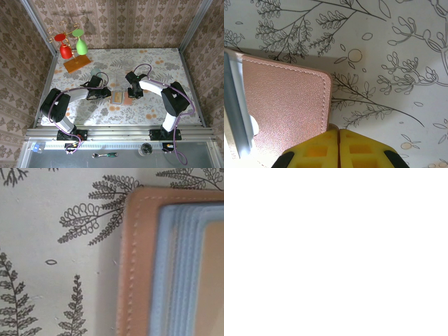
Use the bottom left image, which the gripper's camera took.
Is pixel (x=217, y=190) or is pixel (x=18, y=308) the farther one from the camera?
pixel (x=217, y=190)
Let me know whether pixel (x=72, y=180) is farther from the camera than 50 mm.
Yes.
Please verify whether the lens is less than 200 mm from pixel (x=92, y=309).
Yes.
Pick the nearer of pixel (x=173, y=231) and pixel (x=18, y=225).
pixel (x=18, y=225)
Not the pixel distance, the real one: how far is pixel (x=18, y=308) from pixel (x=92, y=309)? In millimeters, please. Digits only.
25
